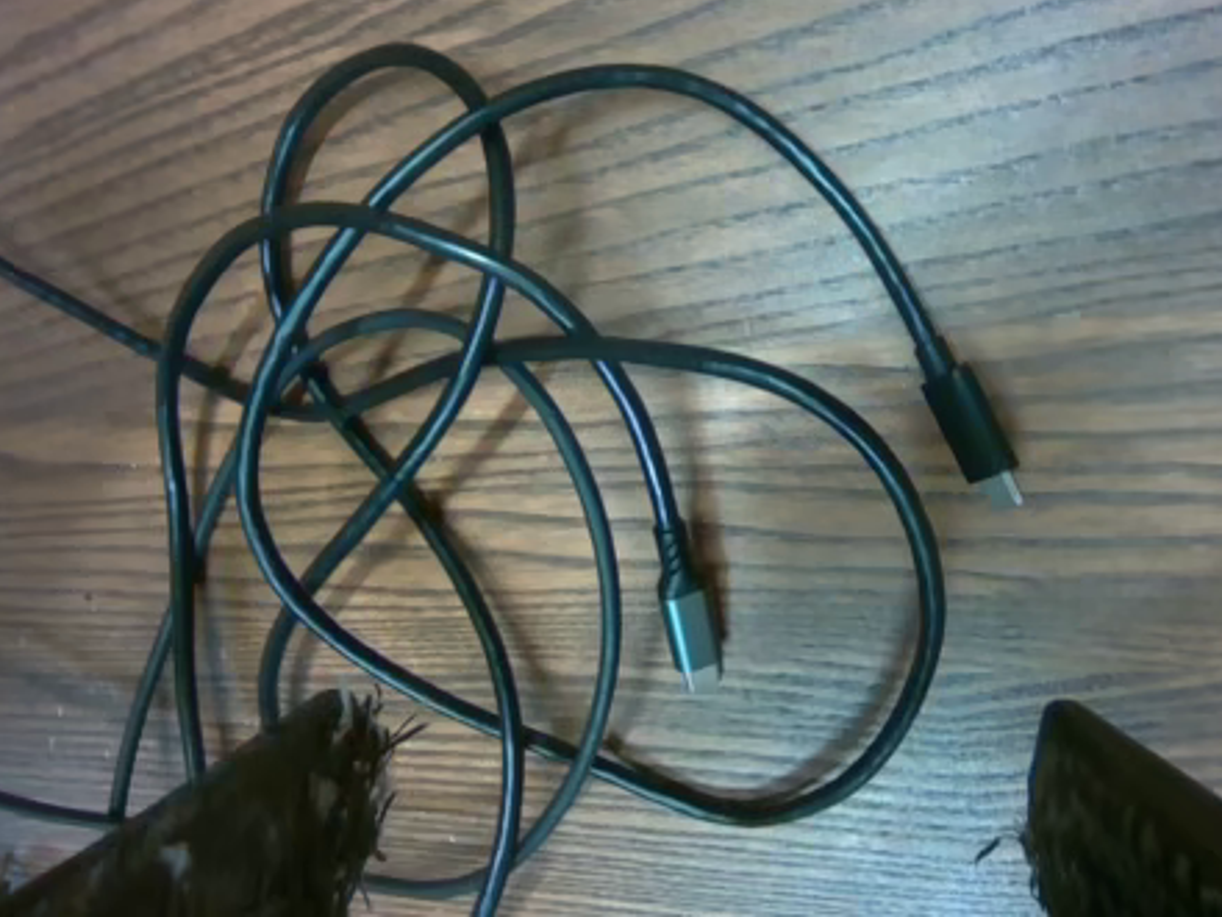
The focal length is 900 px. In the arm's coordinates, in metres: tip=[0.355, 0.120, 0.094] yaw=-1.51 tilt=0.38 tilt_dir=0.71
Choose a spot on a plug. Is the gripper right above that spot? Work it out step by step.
Plug: at (690, 623)
Going straight down, the gripper lands at: (831, 514)
Error right in the picture ≈ -0.030 m
Error up in the picture ≈ -0.024 m
Picture right, in the arm's axes = (cos(yaw), sin(yaw)) = (cos(-1.51), sin(-1.51)) = (0.061, -0.998)
Picture up, in the arm's axes = (-sin(yaw), cos(yaw)) = (0.998, 0.061)
Move = error right · picture right + error up · picture up = -0.030 · (0.061, -0.998) + (-0.024) · (0.998, 0.061) = (-0.026, 0.028) m
Goal = tip + move = (0.355, 0.120) + (-0.026, 0.028) = (0.329, 0.148) m
Length of the move = √((-0.026)² + 0.028²) = 0.038 m
Lined up (within 0.02 m)? 0.038 ≥ 0.02, so no
